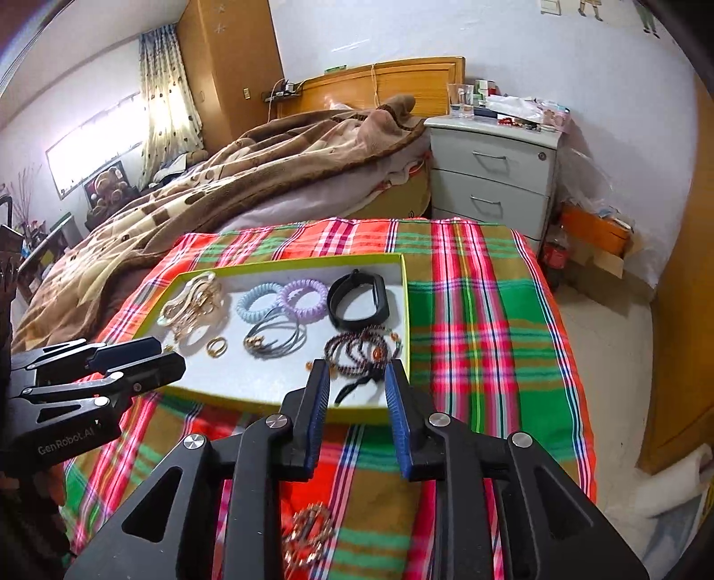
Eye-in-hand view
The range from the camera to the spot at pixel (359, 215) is 72 cm.
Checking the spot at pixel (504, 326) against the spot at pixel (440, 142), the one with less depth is the spot at pixel (504, 326).
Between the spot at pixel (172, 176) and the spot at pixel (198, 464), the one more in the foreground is the spot at pixel (198, 464).
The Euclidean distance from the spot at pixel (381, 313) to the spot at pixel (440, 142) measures 72 cm.
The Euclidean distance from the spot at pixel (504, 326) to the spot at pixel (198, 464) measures 23 cm.
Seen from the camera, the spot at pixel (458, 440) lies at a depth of 7 cm.
